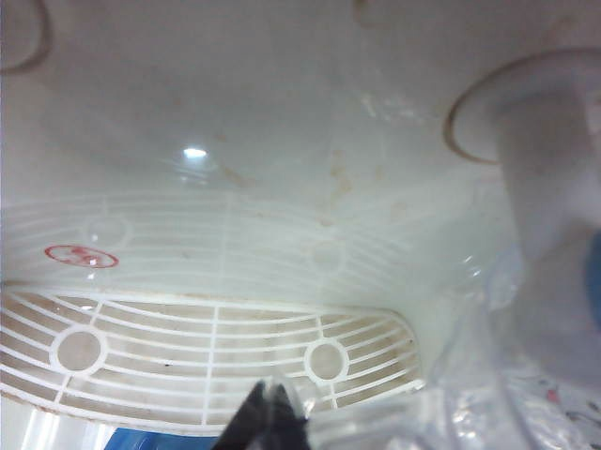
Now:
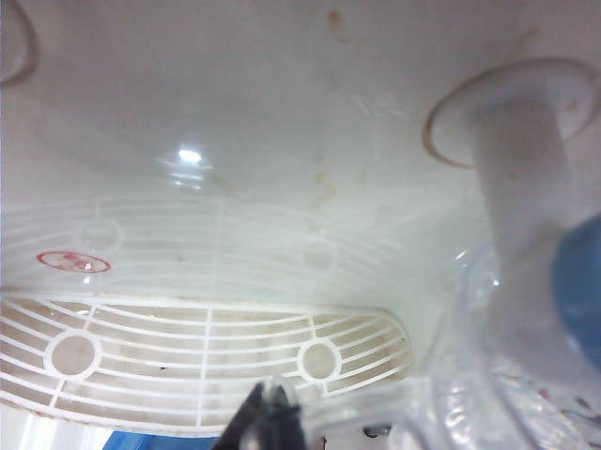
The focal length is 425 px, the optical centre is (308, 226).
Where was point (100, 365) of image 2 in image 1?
[106, 361]
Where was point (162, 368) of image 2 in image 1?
[168, 366]
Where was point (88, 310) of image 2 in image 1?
[94, 306]
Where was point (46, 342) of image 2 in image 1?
[52, 337]
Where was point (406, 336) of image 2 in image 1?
[414, 337]
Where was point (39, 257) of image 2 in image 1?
[47, 251]
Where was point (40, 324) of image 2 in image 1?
[46, 319]
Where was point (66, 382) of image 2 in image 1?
[71, 377]
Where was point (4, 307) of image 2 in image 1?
[10, 300]
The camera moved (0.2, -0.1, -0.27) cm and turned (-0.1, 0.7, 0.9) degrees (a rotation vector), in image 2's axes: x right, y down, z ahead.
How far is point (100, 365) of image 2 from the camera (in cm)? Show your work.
Same point in image 1: (106, 361)
Lens distortion: small
With the camera's turn undone = (106, 361) rotated by (0.1, -0.7, -0.9) degrees = (102, 364)
Shift in x = 102 - 100 = 2 px, too small to triangulate
Depth by eye: about 20.8 cm
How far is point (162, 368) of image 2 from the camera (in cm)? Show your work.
Same point in image 1: (168, 366)
Lens distortion: small
With the camera's turn undone = (168, 366) rotated by (0.1, -0.7, -0.9) degrees = (165, 368)
Shift in x = 165 - 162 = 3 px, too small to triangulate
Depth by eye: about 21.5 cm
